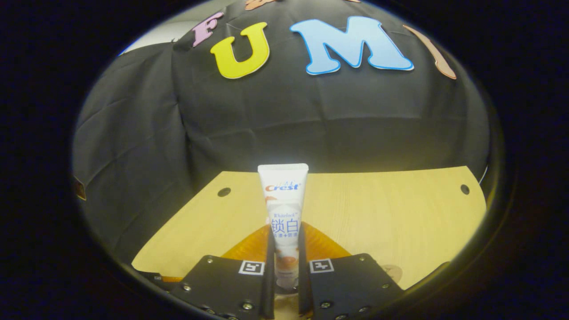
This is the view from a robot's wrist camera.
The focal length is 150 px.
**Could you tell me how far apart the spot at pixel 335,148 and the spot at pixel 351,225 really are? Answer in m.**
About 0.298 m.

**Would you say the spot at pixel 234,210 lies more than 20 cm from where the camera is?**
Yes.

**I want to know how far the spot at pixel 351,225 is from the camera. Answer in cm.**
About 25.1 cm.

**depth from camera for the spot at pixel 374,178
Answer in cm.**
About 36.7 cm.

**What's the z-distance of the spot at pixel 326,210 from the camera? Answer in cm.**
About 30.9 cm.

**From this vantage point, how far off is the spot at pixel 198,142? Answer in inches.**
About 27.7 in.

